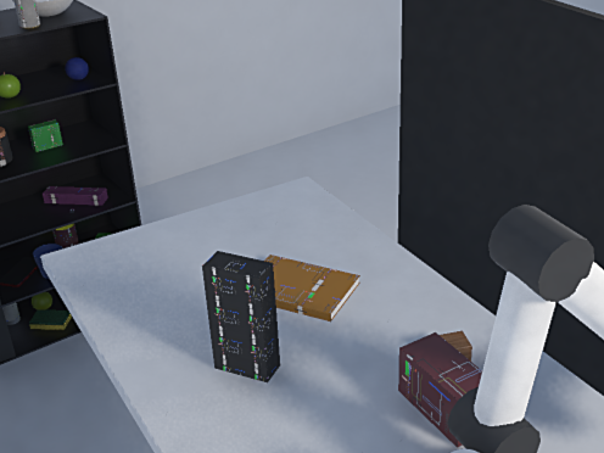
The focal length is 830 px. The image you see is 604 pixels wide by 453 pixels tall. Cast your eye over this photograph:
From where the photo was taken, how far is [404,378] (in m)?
1.133

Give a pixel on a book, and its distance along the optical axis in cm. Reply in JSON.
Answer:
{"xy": [311, 287], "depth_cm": 136.7}

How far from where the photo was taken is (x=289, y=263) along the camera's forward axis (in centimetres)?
143.4

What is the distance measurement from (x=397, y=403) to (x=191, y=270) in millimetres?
482

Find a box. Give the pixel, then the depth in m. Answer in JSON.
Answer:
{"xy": [436, 379], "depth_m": 1.062}

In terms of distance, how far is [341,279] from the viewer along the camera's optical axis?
1384 millimetres

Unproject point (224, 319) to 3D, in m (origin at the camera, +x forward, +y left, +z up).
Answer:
(1.166, 0.108, -0.131)

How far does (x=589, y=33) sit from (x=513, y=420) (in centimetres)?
68.2

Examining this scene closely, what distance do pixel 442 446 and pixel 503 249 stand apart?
0.350m

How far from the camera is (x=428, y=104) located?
5.638 ft

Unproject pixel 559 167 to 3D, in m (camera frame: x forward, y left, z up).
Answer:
(1.428, -0.454, 0.104)

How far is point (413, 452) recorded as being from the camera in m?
1.061

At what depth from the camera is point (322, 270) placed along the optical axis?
55.48 inches

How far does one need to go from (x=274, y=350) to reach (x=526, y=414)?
1.194ft

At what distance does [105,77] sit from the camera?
2.457m

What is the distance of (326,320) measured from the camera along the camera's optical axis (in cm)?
131.2
